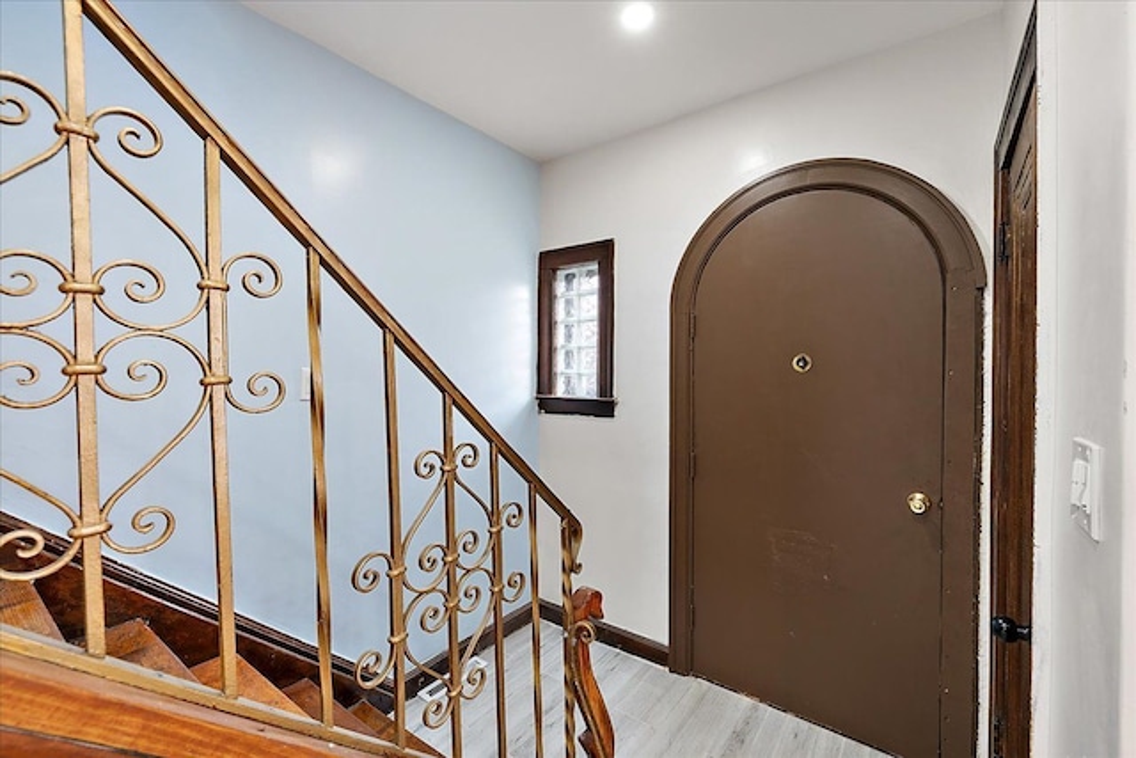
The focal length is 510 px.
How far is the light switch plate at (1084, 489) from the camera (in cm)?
65.4
